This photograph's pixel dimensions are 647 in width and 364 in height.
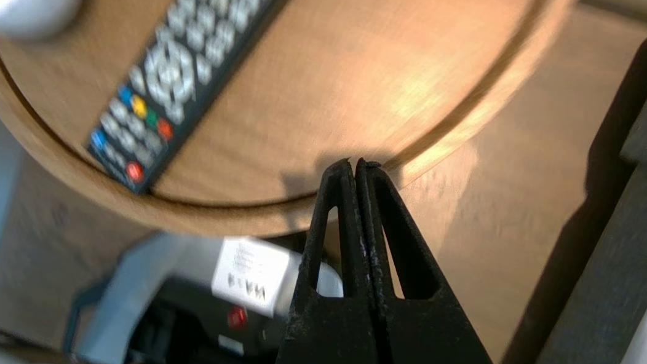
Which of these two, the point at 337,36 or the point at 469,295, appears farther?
the point at 469,295

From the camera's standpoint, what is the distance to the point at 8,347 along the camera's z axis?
397mm

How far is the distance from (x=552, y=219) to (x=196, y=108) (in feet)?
2.338

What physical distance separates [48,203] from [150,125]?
0.918 m

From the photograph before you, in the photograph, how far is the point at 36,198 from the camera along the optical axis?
94.6cm

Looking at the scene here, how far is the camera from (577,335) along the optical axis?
569mm

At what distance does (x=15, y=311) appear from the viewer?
3.144ft

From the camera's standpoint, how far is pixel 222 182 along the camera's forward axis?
0.238m

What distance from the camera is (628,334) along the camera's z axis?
47.7cm

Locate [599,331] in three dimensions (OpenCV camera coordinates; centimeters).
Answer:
(36.3, 19.7, 52.6)

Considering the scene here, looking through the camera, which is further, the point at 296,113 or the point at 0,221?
the point at 0,221

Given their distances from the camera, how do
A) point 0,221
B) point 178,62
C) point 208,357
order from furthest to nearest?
1. point 0,221
2. point 208,357
3. point 178,62

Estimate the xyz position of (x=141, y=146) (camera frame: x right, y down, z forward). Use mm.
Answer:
(-107, -21, 229)

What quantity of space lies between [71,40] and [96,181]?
89 mm

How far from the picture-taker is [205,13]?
21.0 centimetres

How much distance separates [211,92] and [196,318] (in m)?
0.486

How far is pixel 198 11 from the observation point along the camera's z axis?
211mm

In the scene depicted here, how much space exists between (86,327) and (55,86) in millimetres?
562

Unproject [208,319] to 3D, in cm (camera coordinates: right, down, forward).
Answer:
(-17.6, 21.2, 60.1)

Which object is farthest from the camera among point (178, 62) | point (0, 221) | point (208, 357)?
point (0, 221)

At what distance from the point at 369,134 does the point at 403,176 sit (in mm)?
30

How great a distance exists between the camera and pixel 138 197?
243mm
